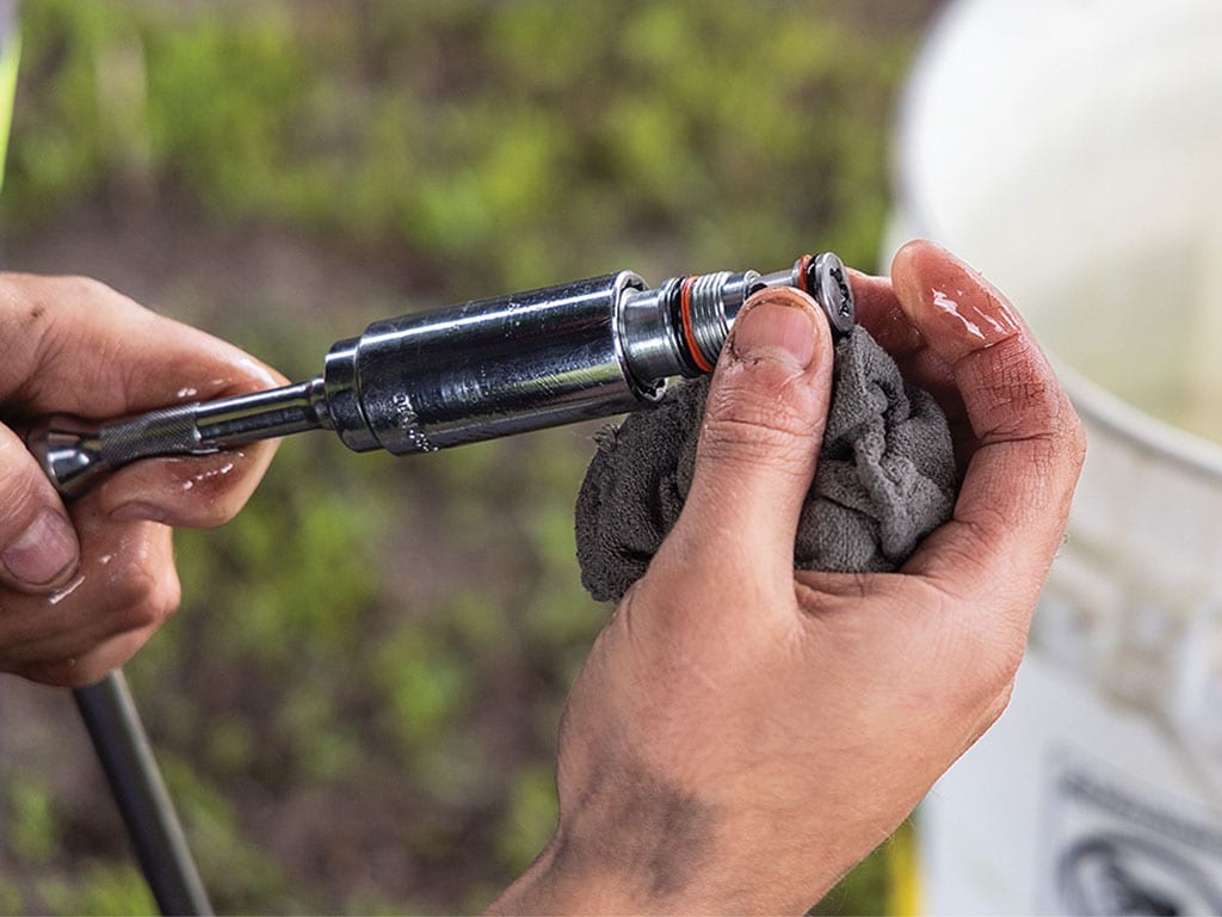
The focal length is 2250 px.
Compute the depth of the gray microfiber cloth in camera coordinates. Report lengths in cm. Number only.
47.2
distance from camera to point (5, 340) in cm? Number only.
56.7
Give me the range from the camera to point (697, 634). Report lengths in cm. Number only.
45.6
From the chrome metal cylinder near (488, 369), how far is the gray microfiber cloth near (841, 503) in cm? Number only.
7.9
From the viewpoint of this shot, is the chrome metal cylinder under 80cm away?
yes
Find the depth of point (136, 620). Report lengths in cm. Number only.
58.0
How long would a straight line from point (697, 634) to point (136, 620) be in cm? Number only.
18.7
